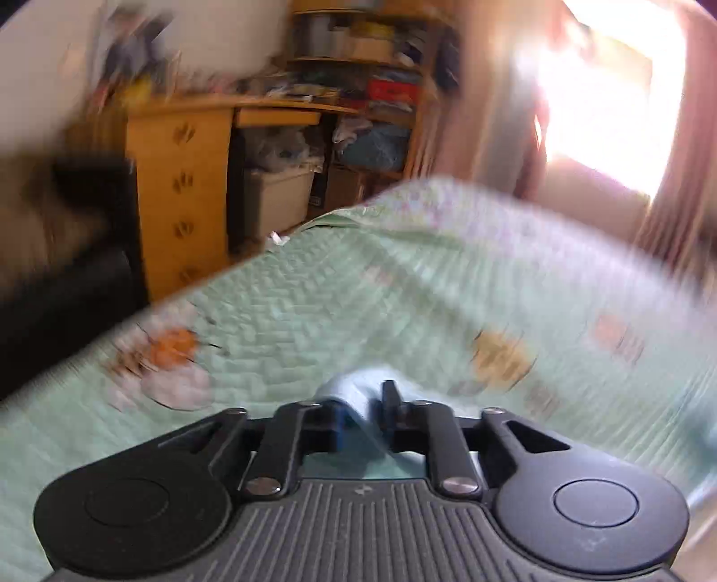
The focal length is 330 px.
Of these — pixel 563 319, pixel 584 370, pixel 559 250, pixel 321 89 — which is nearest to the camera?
pixel 584 370

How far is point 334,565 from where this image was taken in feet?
0.135

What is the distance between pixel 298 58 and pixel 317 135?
523 mm

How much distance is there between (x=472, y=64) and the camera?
1.527m

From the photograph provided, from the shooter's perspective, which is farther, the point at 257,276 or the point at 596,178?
the point at 596,178

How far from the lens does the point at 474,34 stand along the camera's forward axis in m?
1.417

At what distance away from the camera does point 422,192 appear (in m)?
0.857

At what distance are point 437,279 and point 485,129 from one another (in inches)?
67.82

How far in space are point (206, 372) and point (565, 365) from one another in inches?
14.50

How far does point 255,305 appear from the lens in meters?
0.312

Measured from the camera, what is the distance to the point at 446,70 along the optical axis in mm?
1473

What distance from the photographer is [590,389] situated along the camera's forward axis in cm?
30.6

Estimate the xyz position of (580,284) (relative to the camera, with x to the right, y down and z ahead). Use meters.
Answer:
(0.451, -0.051, 0.587)

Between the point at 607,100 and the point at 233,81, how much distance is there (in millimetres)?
2323

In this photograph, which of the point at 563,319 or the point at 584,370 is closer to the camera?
the point at 584,370

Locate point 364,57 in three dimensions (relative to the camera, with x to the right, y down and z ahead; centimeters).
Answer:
(1.0, -142.3, 150.2)

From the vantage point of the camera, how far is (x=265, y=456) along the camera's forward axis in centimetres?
7.1

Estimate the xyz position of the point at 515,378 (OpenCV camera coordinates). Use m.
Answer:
(0.149, 0.068, 0.298)

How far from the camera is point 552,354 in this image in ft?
1.135

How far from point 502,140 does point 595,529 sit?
2.140m

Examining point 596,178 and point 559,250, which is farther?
point 596,178

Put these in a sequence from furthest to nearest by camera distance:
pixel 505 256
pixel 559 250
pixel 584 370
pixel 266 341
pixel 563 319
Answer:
pixel 559 250, pixel 505 256, pixel 563 319, pixel 584 370, pixel 266 341

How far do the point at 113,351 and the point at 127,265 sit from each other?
52.5 cm
